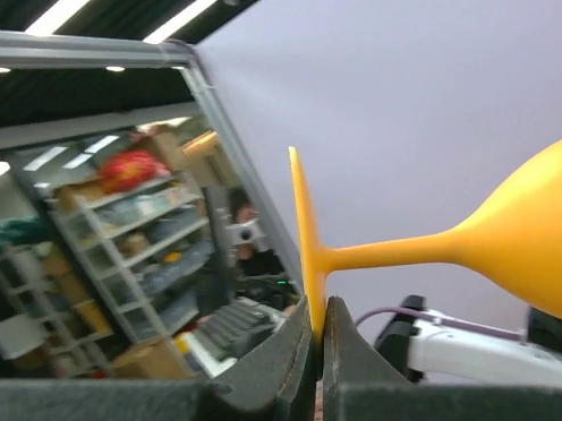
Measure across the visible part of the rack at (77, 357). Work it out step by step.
Actual size ≈ 139.8 cm
Opposite edges: (10, 247), (93, 372)
Size in pixels = √((93 − 10)² + (372 − 247)²) = 150 px
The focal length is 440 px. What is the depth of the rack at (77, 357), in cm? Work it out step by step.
Distance = focal length × actual size ÷ size in pixels = 440 × 139.8 ÷ 150 = 410.1 cm
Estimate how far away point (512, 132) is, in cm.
70.4
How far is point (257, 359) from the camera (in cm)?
9.1
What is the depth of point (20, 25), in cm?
246.3
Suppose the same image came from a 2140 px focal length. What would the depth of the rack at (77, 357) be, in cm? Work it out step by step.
Distance = focal length × actual size ÷ size in pixels = 2140 × 139.8 ÷ 150 = 1994.5 cm
